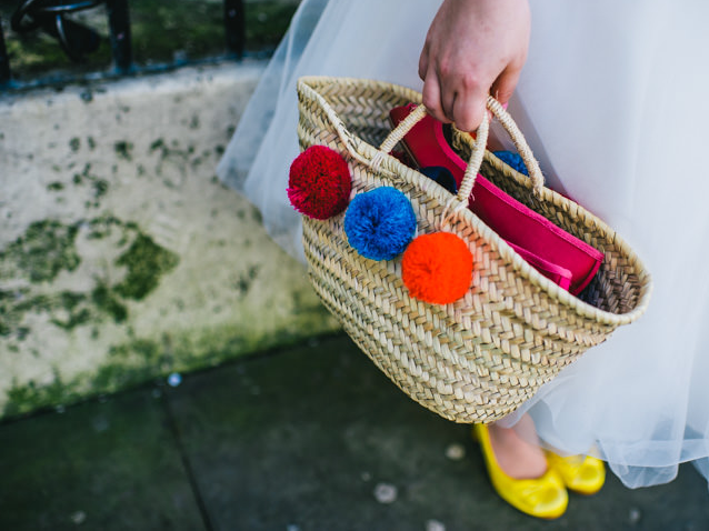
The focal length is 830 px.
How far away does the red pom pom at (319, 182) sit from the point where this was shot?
0.779 meters.
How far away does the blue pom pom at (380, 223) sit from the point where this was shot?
0.730 meters.
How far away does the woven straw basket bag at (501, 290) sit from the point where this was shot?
0.727 meters.
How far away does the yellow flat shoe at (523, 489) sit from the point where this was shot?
1.089 meters.
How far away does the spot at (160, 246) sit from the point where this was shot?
1.141 meters.
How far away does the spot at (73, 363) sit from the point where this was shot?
1.137 meters.
